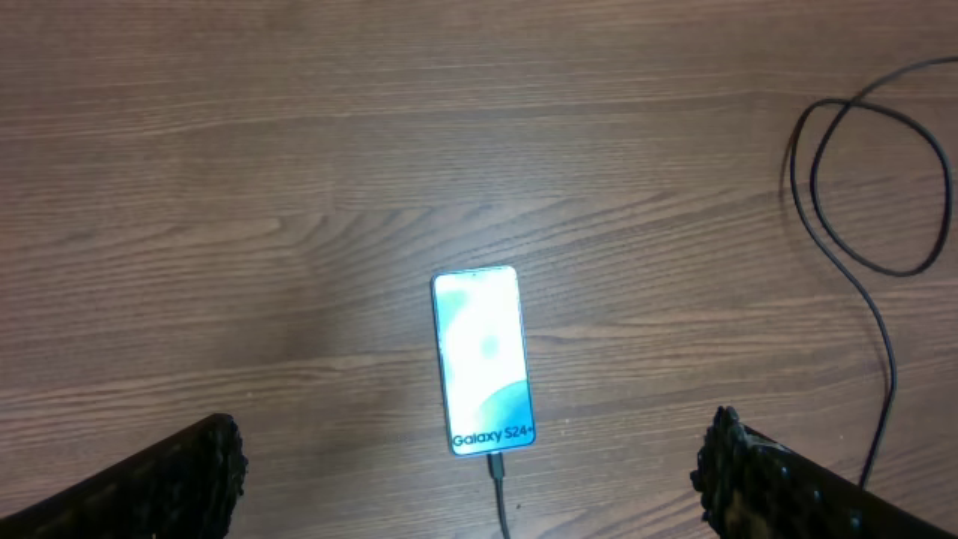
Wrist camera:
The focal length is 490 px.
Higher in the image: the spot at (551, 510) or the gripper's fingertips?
the gripper's fingertips

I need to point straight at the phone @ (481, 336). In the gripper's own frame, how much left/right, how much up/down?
right by 0.1 centimeters / down by 16.8 centimeters

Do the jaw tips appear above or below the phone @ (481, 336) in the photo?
below

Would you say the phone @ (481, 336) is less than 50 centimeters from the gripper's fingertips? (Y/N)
Y

